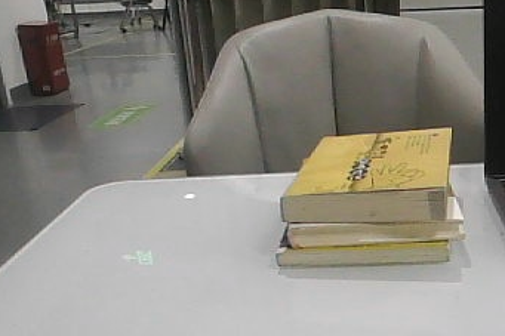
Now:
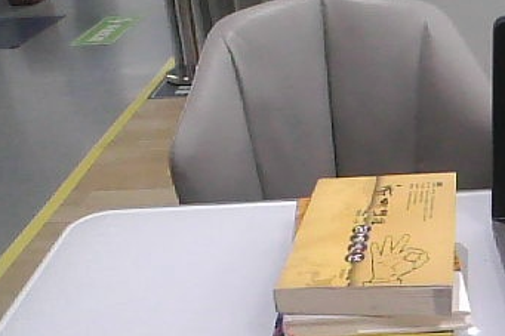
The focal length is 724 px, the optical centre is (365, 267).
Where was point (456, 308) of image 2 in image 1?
[451, 216]
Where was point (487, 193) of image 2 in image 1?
[481, 164]
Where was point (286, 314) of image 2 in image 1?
[292, 224]
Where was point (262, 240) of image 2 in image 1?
[270, 196]
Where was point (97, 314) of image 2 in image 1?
[113, 243]
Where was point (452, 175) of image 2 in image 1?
[447, 130]
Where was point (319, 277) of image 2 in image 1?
[322, 189]
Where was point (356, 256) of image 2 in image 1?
[357, 176]
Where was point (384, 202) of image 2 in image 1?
[384, 146]
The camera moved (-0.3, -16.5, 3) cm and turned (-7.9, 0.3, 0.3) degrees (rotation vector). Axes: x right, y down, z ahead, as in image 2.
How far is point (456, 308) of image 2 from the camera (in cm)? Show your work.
Match in image 1: (451, 216)
Lens distortion: small
Without the rotation = (451, 216) rotated by (7.9, -0.3, -0.3) degrees = (448, 114)
Disparity in y = 114 - 308 = -194 px
Pixels from centre = 114 - 267 = -153 px
Depth = (focal length × move down - pixels from centre × move ahead) / disparity = (724 × (-16.5) - (-153) × 3) / (-194) = (-11946 - (-459)) / (-194) = -11487 / (-194) = 59.2 cm
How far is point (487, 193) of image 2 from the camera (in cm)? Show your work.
Match in image 1: (481, 164)
Lens distortion: small
Without the rotation = (481, 164) rotated by (7.9, -0.3, -0.3) degrees = (480, 59)
Disparity in y = 59 - 193 = -134 px
Pixels from centre = 59 - 267 = -208 px
Depth = (focal length × move down - pixels from centre × move ahead) / disparity = (724 × (-16.5) - (-208) × 3) / (-134) = (-11946 - (-624)) / (-134) = -11322 / (-134) = 84.5 cm
